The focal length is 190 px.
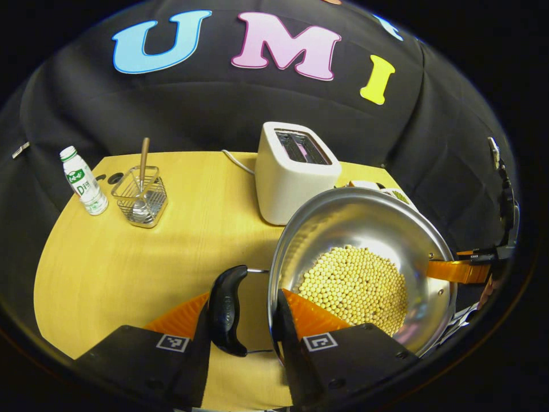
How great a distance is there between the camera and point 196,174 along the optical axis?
0.45 meters

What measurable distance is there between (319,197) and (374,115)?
0.70 metres

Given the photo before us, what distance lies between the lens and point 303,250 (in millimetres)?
199

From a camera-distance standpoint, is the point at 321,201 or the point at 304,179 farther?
the point at 304,179

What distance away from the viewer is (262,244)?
0.33 m

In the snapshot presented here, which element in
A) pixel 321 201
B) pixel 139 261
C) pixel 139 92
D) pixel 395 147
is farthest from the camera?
pixel 395 147

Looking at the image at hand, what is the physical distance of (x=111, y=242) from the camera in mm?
252

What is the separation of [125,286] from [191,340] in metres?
0.27

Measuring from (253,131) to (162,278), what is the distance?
22.29 inches

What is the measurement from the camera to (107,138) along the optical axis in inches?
15.96

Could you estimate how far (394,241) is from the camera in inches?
9.41

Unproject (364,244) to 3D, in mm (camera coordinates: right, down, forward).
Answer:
(136, 63, 243)

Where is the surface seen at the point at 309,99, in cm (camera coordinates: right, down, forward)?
(13.4, -40.1, 51.3)

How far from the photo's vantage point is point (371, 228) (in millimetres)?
241

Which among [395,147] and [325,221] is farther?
[395,147]

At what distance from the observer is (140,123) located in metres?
0.43

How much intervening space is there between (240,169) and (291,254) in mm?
381
